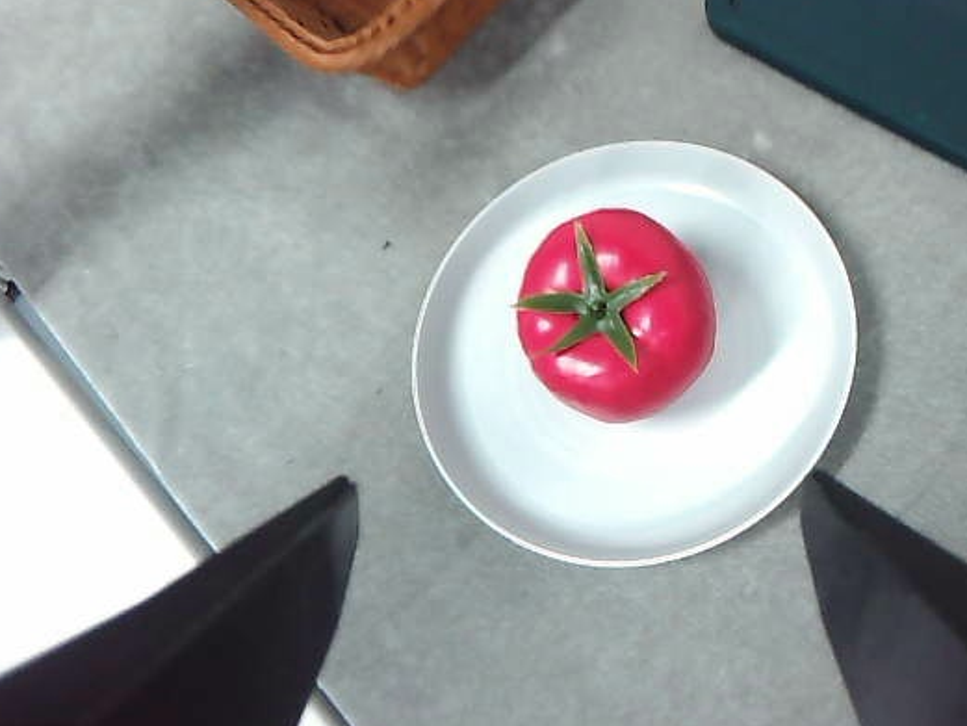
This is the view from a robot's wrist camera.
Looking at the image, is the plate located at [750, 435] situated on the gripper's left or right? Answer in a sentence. To line up with the plate, the gripper must shift right.
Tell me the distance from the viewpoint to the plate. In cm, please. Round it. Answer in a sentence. The camera sees the plate at a depth of 33 centimeters.
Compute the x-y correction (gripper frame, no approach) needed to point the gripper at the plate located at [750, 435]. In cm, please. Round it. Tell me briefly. You'd move 7 centimeters right and 10 centimeters down.
